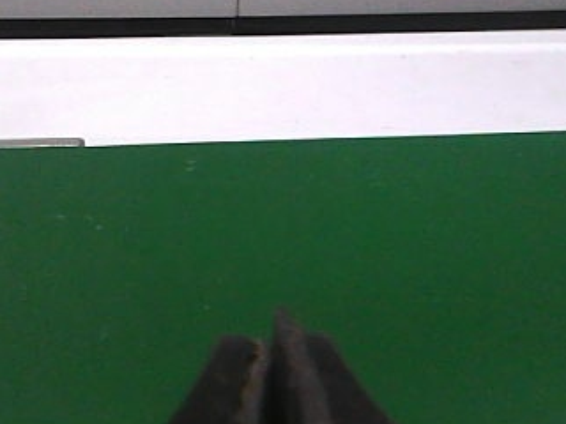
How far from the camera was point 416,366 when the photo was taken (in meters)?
0.319

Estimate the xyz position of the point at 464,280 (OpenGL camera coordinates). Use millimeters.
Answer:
(72, -27, -348)

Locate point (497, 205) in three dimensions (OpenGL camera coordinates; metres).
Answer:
(0.092, 0.003, -0.377)

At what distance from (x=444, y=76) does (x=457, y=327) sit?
9.80 inches

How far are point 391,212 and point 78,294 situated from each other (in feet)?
0.437

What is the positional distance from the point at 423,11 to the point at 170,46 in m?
0.166

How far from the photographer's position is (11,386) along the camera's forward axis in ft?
0.984

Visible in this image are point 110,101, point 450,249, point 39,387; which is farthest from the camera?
point 110,101

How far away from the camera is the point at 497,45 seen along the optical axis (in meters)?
0.568

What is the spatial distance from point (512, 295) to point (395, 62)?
0.241 meters

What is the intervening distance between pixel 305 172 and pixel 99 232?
9.3 centimetres

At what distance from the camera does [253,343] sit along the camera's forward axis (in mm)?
110

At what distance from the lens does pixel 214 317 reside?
1.071 feet

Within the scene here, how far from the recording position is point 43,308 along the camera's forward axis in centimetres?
32.2

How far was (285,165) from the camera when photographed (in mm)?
383

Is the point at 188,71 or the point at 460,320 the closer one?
the point at 460,320

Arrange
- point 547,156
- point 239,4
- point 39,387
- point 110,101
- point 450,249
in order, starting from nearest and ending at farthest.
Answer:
1. point 39,387
2. point 450,249
3. point 547,156
4. point 110,101
5. point 239,4

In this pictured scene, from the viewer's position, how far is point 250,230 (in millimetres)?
356

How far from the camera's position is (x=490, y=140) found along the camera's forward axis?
404mm

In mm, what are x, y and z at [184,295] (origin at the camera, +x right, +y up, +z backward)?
(-37, -32, -331)

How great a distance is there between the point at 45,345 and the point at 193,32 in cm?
30.4

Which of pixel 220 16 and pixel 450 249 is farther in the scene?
pixel 220 16
